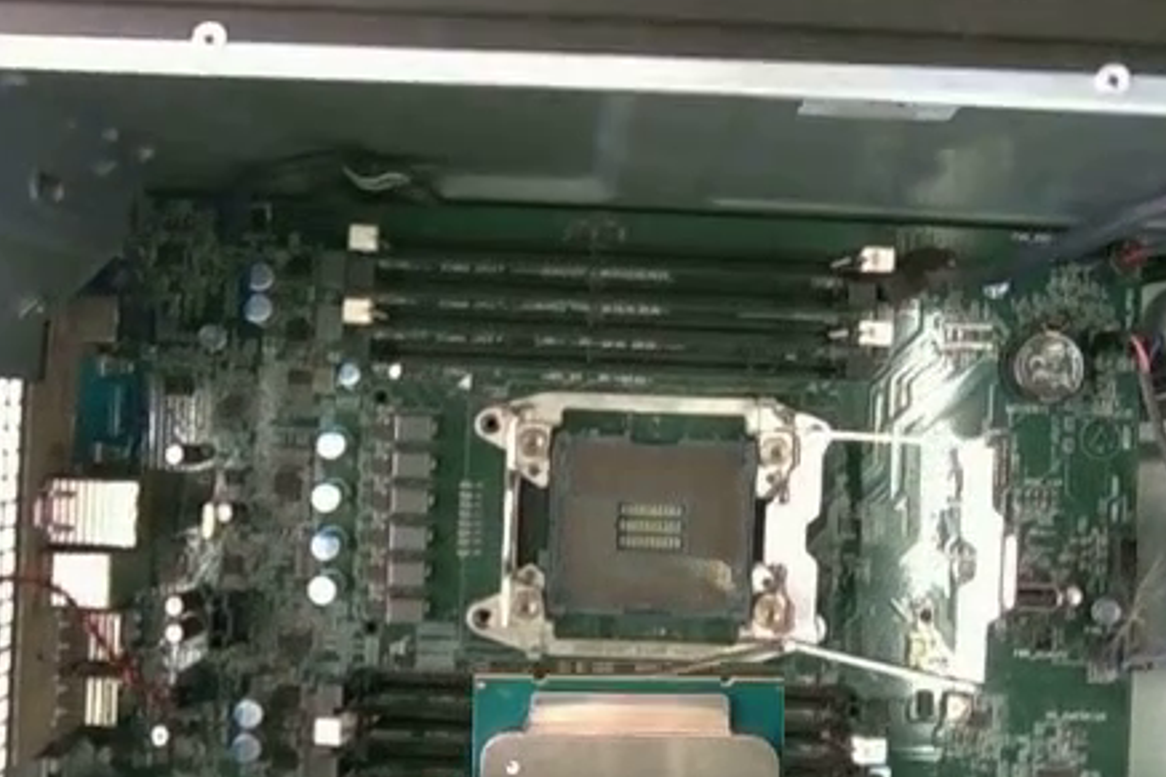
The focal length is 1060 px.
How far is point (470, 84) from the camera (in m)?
0.161
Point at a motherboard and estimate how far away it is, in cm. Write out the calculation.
Position in the image: (436, 444)
Endpoints: (147, 569), (1134, 572)
Span in pixels = √((1134 - 147)² + (572 - 569)²) = 987 px
True span ≈ 28.6 cm
Distance = focal length · true span / span in pixels = 1060 · 28.6 / 987 = 30.7 cm
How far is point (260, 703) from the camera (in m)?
0.300
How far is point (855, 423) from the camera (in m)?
0.307
